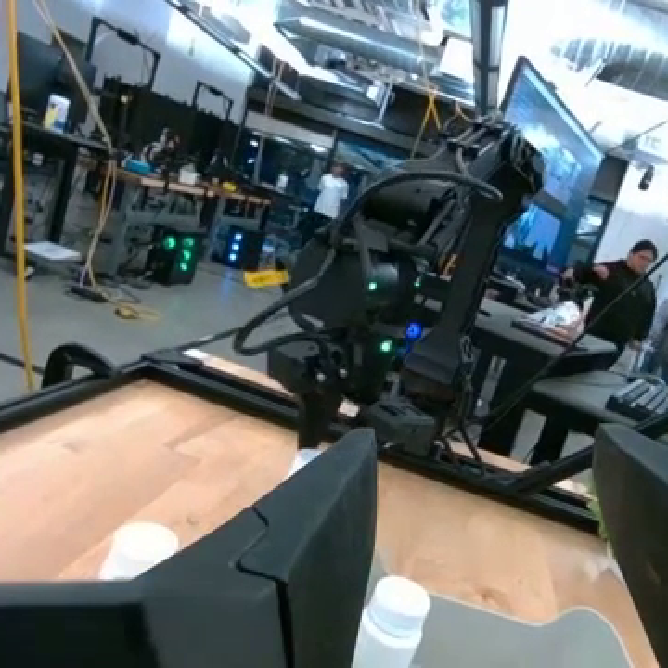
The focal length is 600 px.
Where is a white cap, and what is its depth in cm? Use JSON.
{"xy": [398, 609], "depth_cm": 36.2}
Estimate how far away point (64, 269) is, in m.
3.983
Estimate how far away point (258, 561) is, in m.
0.060
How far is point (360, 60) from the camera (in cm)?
538.1
